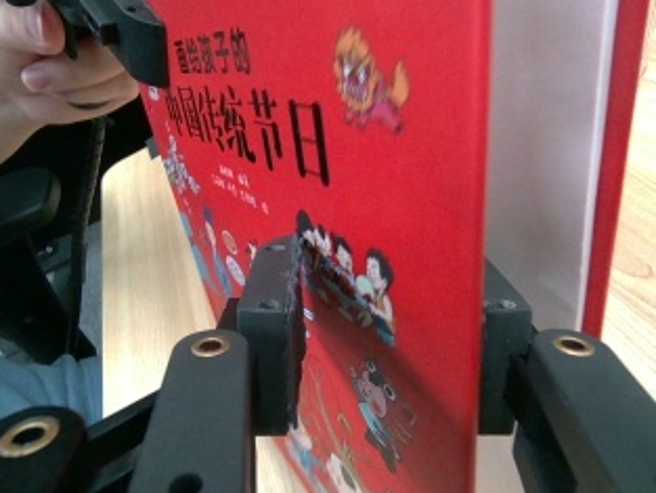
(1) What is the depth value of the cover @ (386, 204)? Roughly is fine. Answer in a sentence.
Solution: It's roughly 8 cm from the lens.
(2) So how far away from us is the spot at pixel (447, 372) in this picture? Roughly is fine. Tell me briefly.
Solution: About 7 cm.
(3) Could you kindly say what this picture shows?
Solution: The picture shows a black gripper with its jaws on either side of the red front cover of an illustrated Chinese book, with a person's hand visible at the upper left.
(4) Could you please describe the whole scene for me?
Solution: A red book with Chinese writing and cartoon pictures on its cover stands upright between the black jaws of a gripper, above a light wood-coloured surface. At the upper left, a person's hand is holding a black object. Part of something blue and some dark items can also be seen on the left side.
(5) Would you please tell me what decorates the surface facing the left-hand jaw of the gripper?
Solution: It is decorated with black Chinese characters and colourful cartoon figures on a red background.
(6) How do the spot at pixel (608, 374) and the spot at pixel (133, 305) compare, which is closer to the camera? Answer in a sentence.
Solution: The spot at pixel (608, 374) is closer to the camera.
